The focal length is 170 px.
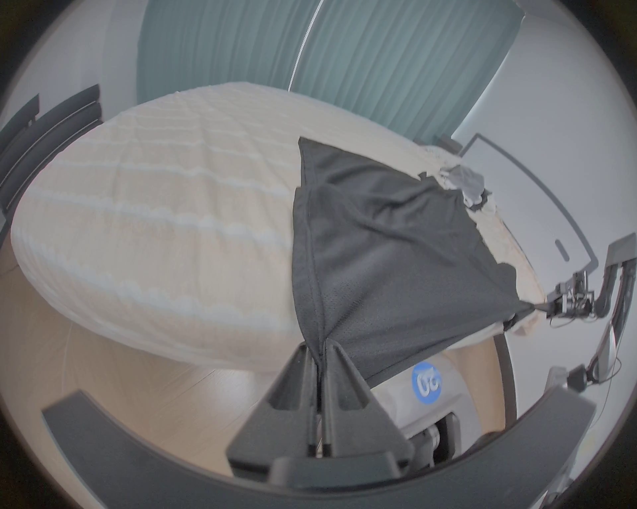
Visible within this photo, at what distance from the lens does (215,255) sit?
0.130m

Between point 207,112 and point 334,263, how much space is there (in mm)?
492

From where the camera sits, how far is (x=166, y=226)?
4.86 inches

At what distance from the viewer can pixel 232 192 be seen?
175mm

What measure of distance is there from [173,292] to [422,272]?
0.264m

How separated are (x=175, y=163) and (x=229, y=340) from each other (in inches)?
9.05

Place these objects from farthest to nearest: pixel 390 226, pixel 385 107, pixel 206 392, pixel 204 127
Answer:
pixel 385 107, pixel 206 392, pixel 204 127, pixel 390 226

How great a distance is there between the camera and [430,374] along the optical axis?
0.957ft

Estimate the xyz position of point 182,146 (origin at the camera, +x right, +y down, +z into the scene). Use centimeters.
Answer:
(-20.9, -16.6, 19.5)

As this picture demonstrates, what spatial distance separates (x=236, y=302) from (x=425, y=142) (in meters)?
2.261

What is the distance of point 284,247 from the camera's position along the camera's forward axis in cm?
15.8

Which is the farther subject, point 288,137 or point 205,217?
point 288,137

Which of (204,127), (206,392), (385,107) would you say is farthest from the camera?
(385,107)

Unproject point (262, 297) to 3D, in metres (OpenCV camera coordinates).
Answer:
(-0.044, 0.034, 0.131)

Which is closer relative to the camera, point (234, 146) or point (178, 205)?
point (178, 205)

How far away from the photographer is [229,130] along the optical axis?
265 millimetres

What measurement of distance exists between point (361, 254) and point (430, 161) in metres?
1.079

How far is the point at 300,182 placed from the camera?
230 mm

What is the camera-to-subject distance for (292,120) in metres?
0.412

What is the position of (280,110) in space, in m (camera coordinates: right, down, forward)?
(-0.123, -0.473, 0.455)

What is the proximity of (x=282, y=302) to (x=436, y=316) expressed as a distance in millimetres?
179

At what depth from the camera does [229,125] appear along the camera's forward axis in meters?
0.279

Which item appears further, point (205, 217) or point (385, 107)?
point (385, 107)
